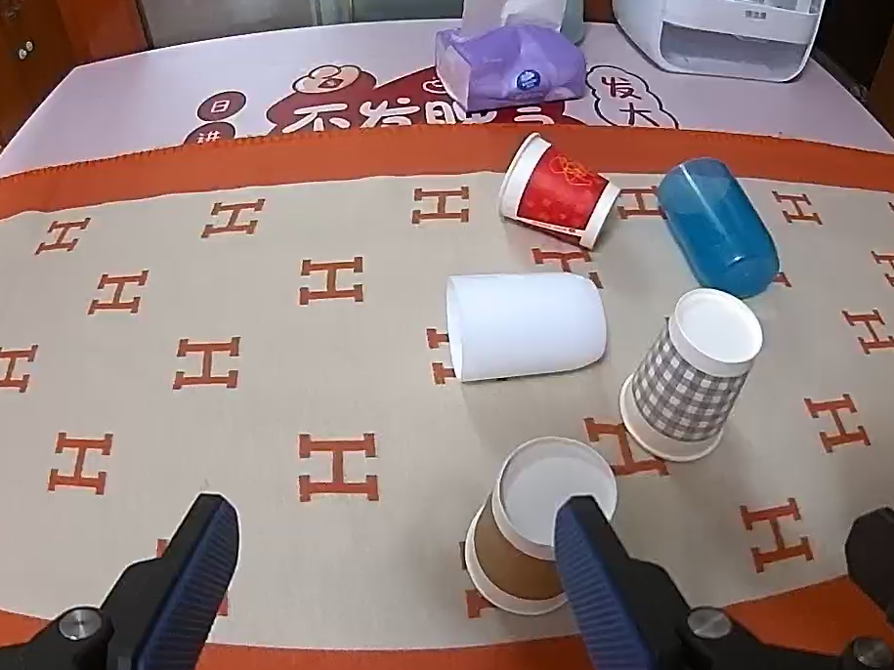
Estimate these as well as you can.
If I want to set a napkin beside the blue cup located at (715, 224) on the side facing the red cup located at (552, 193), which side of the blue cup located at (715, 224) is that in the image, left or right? left
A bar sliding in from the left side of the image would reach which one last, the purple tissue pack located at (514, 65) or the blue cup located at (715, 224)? the blue cup
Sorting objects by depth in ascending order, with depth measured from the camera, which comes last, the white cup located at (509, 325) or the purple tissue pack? the purple tissue pack
